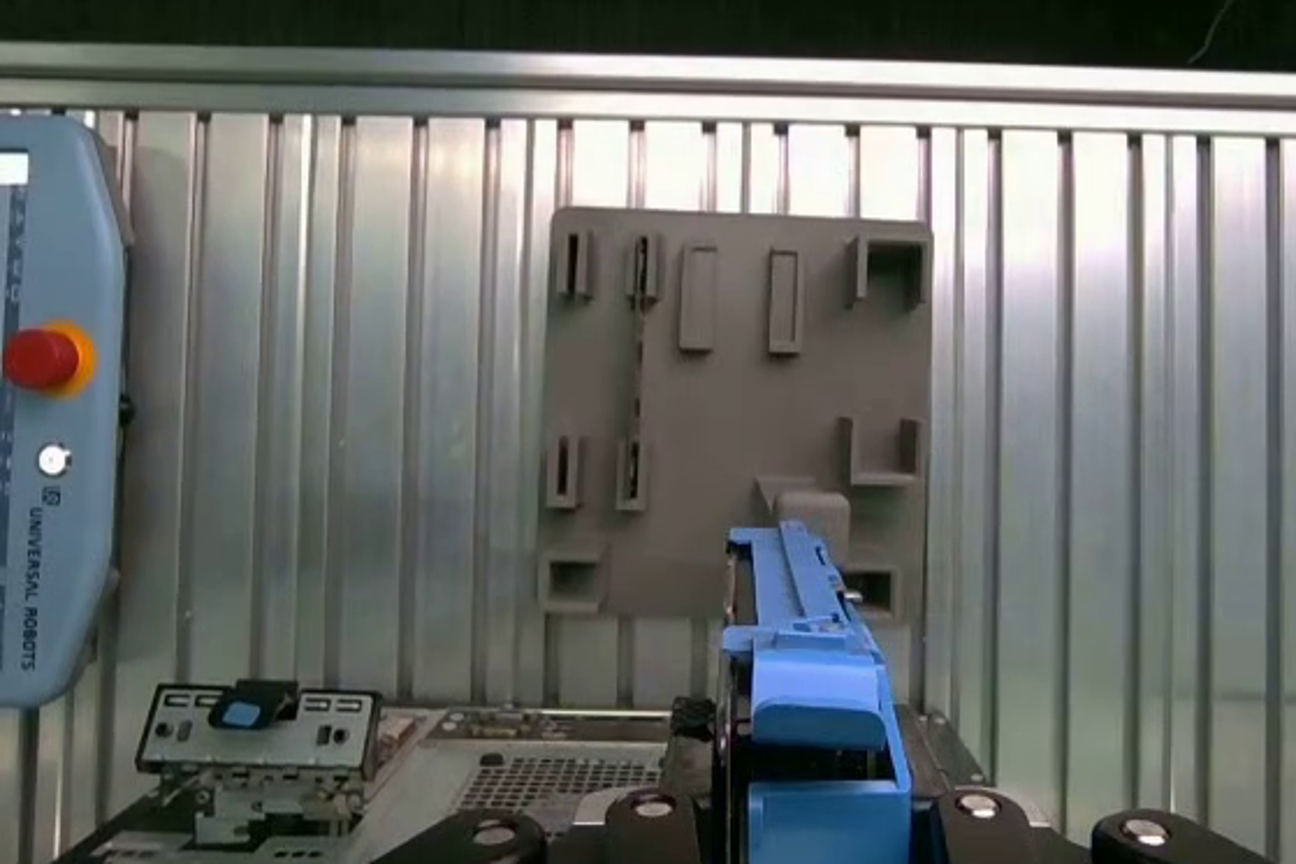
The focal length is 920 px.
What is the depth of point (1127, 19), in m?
1.330
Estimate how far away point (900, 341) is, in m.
0.494
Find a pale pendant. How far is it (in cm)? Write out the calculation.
Pixel: (47, 480)
Edge pixels: (64, 116), (64, 693)
Apparent span = 693 − 116 = 577 px
Real span ≈ 28.7 cm
Distance from the camera = focal length × real span ÷ apparent span = 920 × 28.7 ÷ 577 = 45.8 cm
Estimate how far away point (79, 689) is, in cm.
48.7
